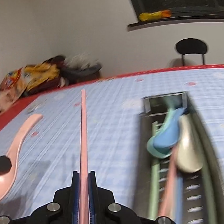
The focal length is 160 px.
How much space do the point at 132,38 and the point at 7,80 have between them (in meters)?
0.971

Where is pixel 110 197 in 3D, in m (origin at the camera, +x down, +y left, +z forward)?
(0.051, 0.000, 0.088)

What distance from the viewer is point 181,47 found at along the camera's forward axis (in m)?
1.019

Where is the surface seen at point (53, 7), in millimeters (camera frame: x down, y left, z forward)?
(-963, 465, 1180)

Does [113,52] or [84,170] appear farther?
[113,52]

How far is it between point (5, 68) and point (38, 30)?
1.890 ft

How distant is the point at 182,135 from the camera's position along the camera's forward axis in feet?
0.774

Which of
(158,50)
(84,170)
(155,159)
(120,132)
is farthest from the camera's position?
(158,50)

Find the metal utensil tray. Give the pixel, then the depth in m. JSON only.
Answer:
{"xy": [216, 169], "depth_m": 0.147}

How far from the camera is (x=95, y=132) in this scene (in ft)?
1.113

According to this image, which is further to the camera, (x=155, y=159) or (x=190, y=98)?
(x=190, y=98)

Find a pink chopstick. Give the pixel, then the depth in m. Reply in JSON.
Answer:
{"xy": [84, 138], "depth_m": 0.151}

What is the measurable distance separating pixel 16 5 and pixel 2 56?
1.847 ft

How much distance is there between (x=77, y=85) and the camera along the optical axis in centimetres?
69.8

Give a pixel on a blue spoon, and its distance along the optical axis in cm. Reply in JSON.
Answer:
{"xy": [168, 138], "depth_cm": 23.2}

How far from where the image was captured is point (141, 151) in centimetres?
25.8

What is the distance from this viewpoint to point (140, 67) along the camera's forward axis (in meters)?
1.325

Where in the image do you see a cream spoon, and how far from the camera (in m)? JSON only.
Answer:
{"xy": [188, 148], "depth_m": 0.215}

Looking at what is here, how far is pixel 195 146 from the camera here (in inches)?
8.46

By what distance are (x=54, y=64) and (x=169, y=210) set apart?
47.82 inches

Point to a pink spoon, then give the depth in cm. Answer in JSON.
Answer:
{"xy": [12, 159], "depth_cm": 16.1}

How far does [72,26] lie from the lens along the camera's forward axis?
1.256m
